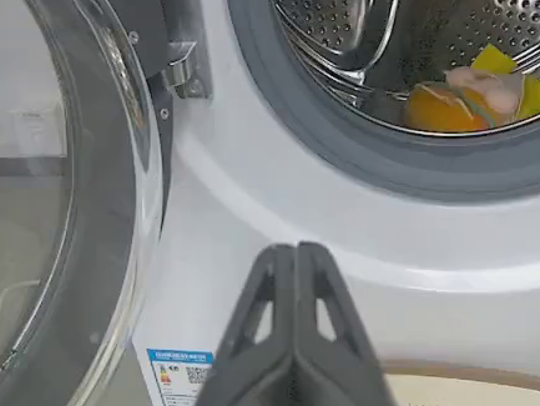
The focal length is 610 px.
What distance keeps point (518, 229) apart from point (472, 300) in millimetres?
73

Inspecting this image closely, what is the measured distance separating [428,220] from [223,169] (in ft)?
0.564

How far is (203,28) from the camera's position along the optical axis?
43.5 cm

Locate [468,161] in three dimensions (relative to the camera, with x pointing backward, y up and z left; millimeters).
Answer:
(-476, 32, -156)

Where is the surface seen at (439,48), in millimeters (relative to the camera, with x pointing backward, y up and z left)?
(-788, 200, -219)

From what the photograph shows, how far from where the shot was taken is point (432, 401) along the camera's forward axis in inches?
22.14

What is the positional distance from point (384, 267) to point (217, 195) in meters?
0.156

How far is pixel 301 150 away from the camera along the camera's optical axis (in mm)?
479

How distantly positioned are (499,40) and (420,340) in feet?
1.324

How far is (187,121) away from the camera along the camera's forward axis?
479 mm

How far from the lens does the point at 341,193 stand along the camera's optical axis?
49.4 cm

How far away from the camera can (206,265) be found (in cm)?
53.8

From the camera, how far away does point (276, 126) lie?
1.545 ft

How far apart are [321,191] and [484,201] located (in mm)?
131

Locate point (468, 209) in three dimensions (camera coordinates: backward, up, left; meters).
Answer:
(-0.484, -0.006, -0.159)

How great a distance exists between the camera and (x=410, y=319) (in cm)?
53.5

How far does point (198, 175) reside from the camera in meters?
0.488

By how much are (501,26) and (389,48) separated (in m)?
0.147
